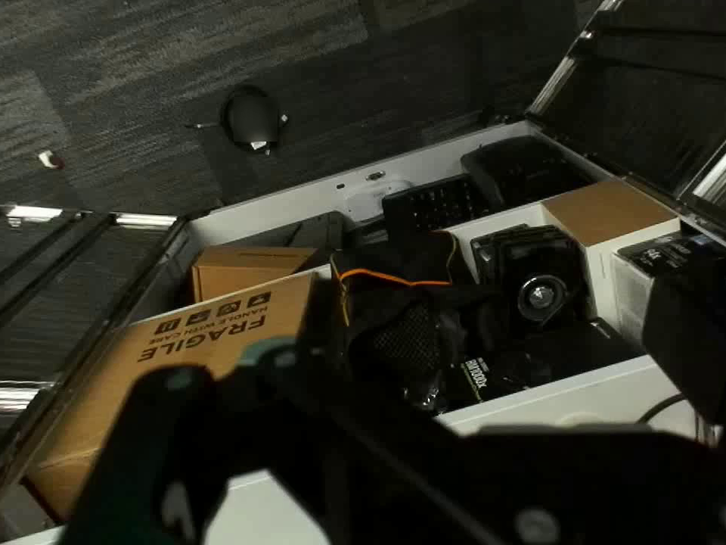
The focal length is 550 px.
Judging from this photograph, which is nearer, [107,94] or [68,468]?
[68,468]

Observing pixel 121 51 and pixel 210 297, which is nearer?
pixel 210 297

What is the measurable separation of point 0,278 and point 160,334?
36.8cm

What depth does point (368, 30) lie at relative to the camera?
1350 mm

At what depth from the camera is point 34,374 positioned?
2.610 feet

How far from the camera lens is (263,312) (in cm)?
87.4

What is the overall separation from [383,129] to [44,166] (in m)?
0.901

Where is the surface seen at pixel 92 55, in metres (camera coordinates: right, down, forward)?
(-0.658, -0.532, 1.408)

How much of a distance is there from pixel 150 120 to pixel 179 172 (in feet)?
0.481

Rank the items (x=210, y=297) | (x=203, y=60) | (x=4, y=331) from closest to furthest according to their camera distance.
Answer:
(x=4, y=331) → (x=210, y=297) → (x=203, y=60)

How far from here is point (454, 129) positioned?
4.751ft

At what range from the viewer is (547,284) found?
70.3 centimetres

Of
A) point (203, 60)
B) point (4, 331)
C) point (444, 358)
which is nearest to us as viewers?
point (444, 358)

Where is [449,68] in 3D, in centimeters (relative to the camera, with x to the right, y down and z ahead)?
(22.1, -51.9, 138.5)

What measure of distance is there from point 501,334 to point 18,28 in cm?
139.1

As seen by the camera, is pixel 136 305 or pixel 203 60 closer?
pixel 136 305

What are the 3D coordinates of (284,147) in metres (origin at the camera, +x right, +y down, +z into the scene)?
(-0.204, -0.328, 1.474)

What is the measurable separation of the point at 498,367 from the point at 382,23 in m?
1.004

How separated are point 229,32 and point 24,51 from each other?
50.5 cm

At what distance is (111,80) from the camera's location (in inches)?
56.23

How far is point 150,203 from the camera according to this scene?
1560 mm

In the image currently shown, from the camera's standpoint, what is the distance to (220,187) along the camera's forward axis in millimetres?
1527

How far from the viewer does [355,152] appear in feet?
4.846
